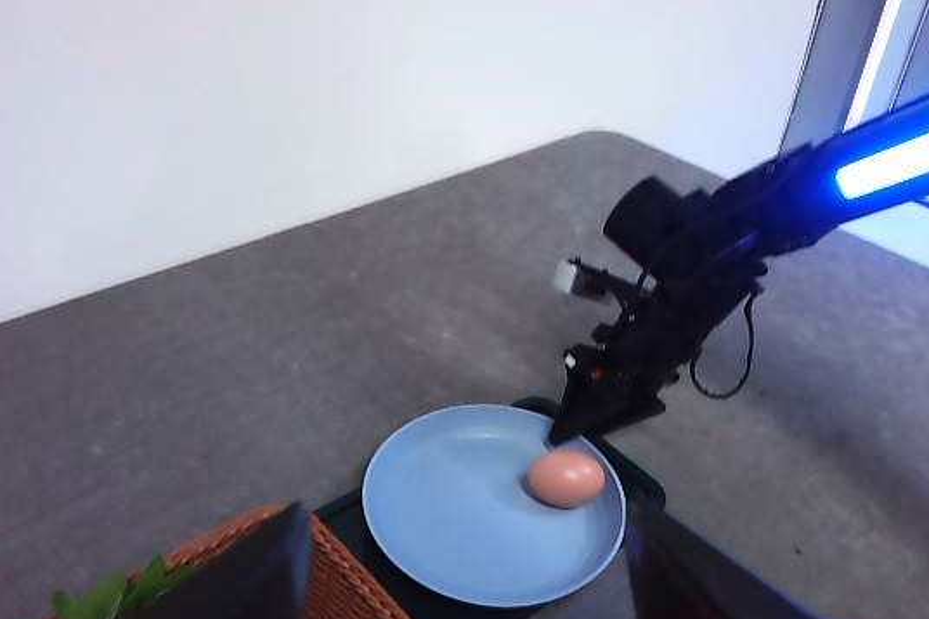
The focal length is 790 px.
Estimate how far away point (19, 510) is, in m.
0.60
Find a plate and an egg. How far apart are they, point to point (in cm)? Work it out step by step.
Plate: at (451, 514), depth: about 61.7 cm
Egg: at (564, 477), depth: about 61.9 cm
Gap across the image: about 9.3 cm
Depth gap = 61.9 - 61.7 = 0.2 cm
Distance = sqrt(gap across the image^2 + depth gap^2) = sqrt(9.3^2 + 0.2^2) = 9.3 cm
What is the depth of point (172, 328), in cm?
79.3
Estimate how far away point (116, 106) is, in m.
0.76
